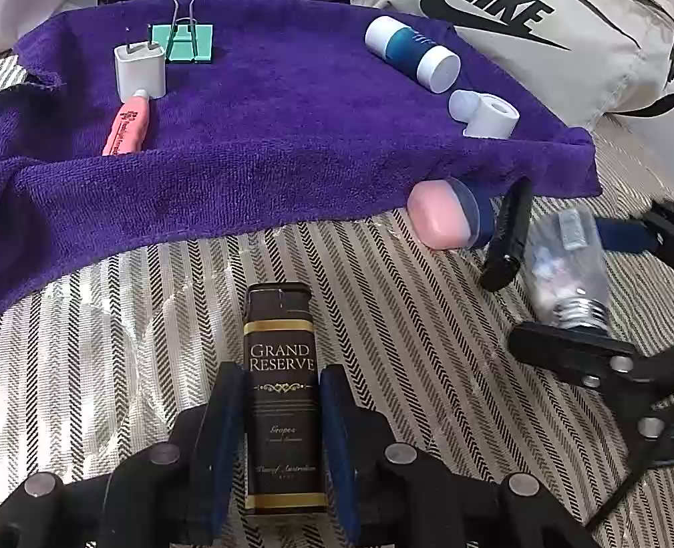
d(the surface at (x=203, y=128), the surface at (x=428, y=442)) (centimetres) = 17.6
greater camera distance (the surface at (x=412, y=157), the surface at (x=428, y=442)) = surface at (x=412, y=157)
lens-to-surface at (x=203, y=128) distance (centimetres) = 19.3
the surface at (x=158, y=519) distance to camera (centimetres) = 6.0
